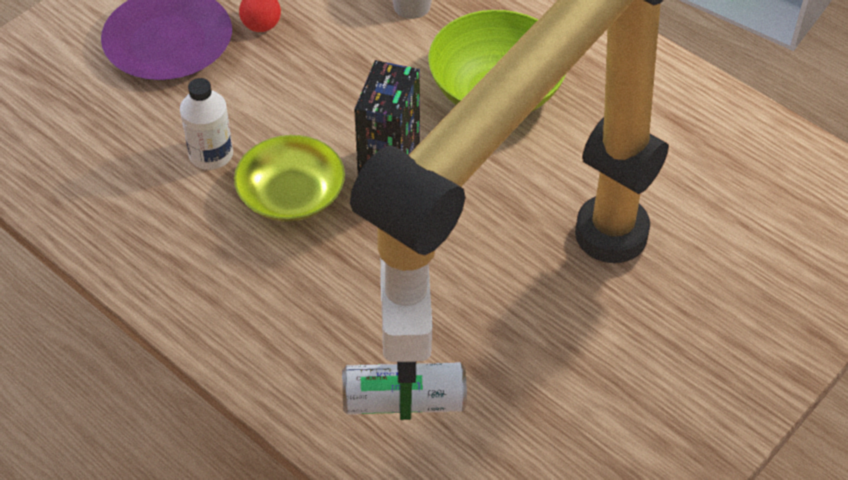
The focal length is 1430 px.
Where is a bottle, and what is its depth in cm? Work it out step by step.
Location: (206, 126)
Endpoints: (183, 127), (227, 120)
Size in pixels = sqrt((227 - 183)^2 + (127 - 120)^2) = 45 px
Physical size: about 6.0 cm
Depth = focal length * physical size / size in pixels = 1430 * 6.0 / 45 = 190.7 cm
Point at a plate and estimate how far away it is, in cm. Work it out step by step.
Location: (166, 37)
Endpoints: (101, 40), (229, 40)
Size in pixels = 229 - 101 = 128 px
Physical size: about 18.7 cm
Depth = focal length * physical size / size in pixels = 1430 * 18.7 / 128 = 208.9 cm
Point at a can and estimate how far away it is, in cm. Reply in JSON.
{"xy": [384, 388], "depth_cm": 153.9}
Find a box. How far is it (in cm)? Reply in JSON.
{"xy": [387, 111], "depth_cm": 180.9}
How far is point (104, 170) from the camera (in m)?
1.966
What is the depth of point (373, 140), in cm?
185.0
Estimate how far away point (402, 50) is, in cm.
211.1
